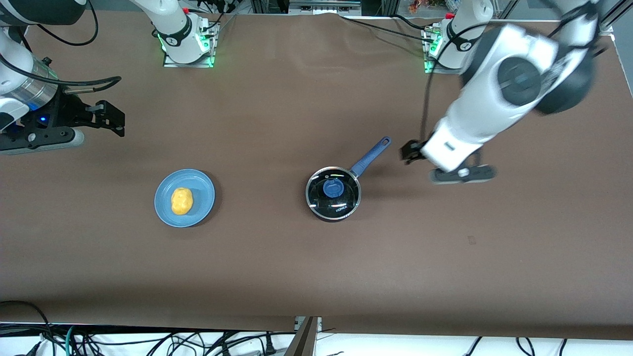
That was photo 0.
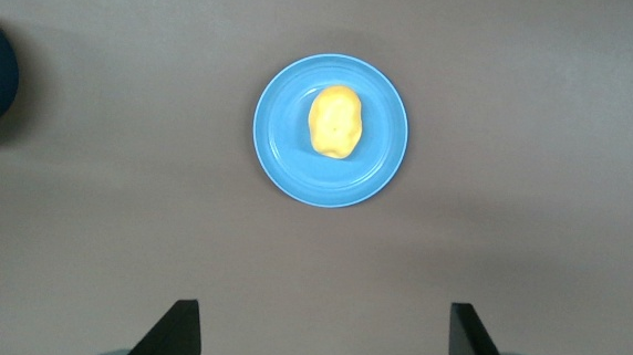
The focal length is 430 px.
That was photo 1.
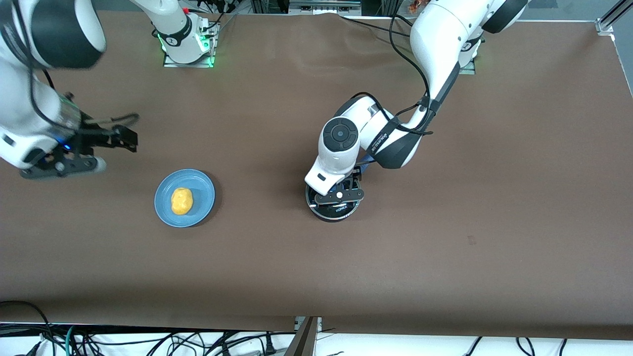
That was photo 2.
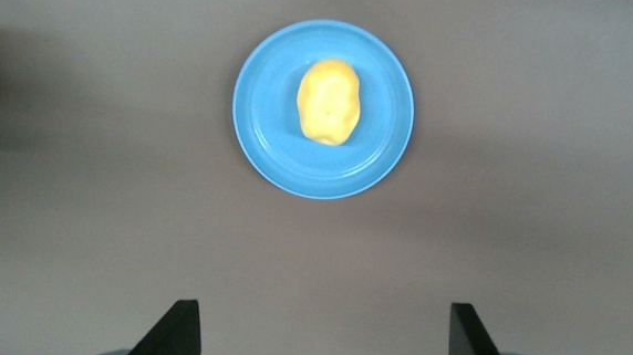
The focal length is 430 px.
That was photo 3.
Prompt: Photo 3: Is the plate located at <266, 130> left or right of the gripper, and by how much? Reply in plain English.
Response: Approximately 90 mm to the left.

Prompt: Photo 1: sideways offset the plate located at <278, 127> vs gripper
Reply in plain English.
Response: Around 89 mm to the left.

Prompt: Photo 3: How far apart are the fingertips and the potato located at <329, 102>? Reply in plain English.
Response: Looks like 298 mm.

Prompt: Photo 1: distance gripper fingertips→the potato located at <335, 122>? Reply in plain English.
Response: I estimate 370 mm.

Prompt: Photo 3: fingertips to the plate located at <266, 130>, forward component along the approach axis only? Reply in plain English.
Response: Around 334 mm forward.

